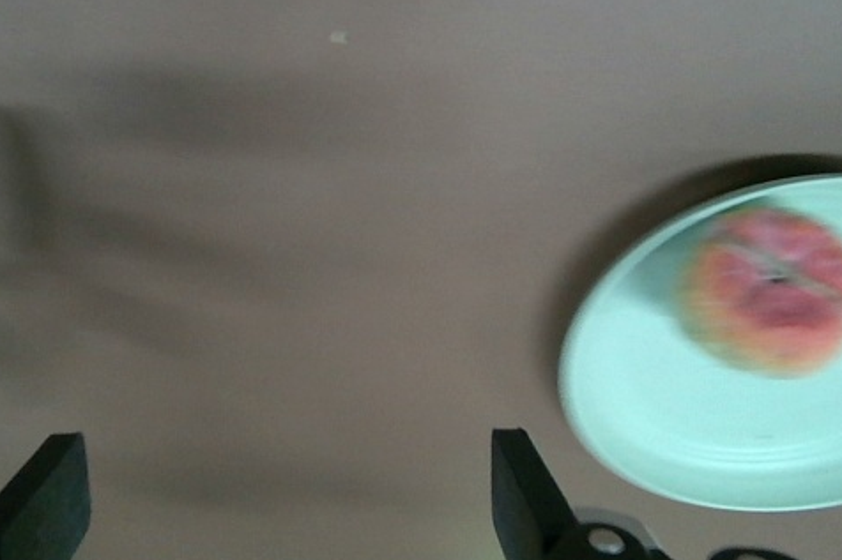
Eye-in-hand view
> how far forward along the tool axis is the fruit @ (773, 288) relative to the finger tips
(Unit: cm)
~12.8 centimetres
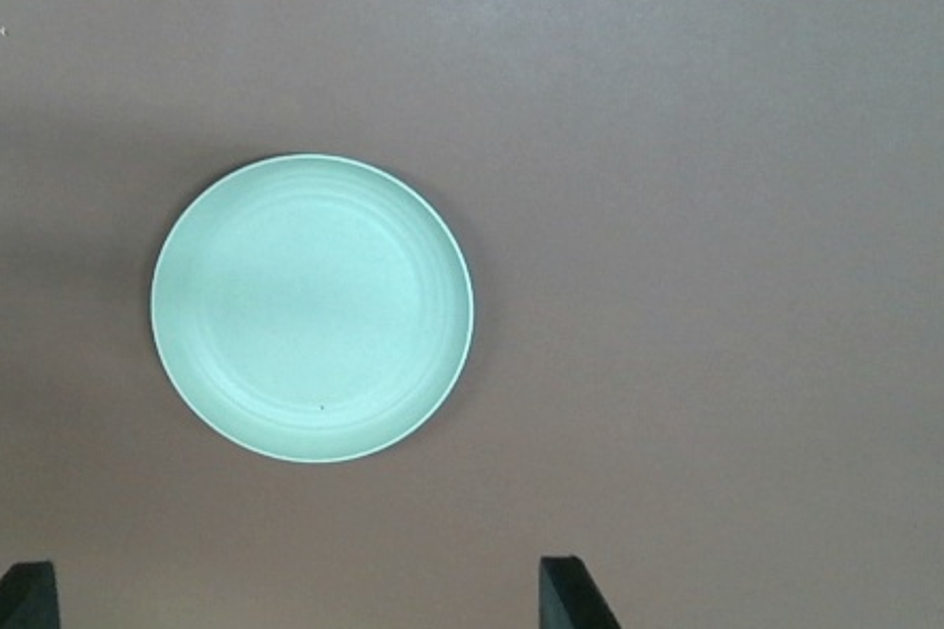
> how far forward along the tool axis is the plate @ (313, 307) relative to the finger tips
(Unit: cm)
~42.2 centimetres
